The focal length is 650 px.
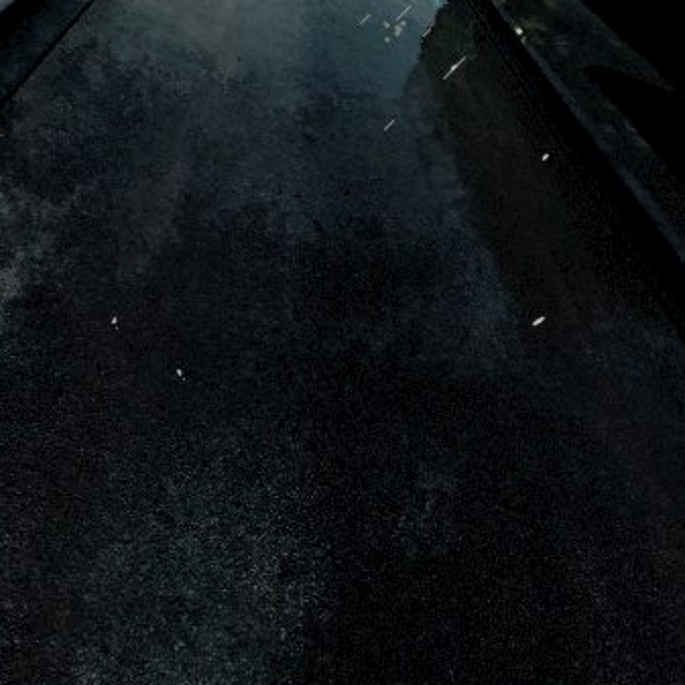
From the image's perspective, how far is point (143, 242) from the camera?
454 cm

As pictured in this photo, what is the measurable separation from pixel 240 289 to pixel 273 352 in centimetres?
60

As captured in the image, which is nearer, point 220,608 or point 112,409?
point 220,608

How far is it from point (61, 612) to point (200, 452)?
1.02 m

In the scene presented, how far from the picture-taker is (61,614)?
109 inches

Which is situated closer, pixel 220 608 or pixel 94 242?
pixel 220 608

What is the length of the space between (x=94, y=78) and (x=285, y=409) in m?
4.00

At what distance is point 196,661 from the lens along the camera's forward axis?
9.32ft

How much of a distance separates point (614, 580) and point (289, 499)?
2.04 metres

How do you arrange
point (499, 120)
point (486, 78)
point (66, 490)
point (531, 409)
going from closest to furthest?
1. point (66, 490)
2. point (531, 409)
3. point (499, 120)
4. point (486, 78)

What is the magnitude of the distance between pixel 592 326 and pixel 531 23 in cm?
1335

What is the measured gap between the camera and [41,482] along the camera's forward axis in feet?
10.2

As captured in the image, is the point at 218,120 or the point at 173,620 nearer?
the point at 173,620

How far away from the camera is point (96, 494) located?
10.4ft

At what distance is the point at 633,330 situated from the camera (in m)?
6.30

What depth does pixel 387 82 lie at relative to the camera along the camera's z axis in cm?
874

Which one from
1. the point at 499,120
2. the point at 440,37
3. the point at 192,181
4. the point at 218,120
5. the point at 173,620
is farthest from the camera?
the point at 440,37

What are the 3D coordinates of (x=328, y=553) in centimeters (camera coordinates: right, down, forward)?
(-8, 106, 342)

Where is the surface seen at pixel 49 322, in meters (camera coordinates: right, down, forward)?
(-1.70, -0.13, 3.76)

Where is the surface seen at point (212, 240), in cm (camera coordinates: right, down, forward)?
(-99, -78, 485)

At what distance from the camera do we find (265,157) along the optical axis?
603 centimetres

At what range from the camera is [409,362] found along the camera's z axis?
471 centimetres

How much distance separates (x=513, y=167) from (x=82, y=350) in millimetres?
6224
